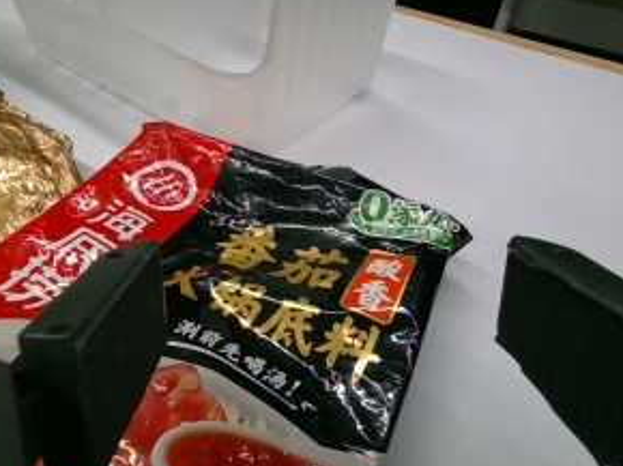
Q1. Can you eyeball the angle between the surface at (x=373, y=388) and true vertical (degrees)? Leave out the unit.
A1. 89

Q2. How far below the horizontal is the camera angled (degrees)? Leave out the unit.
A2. 45

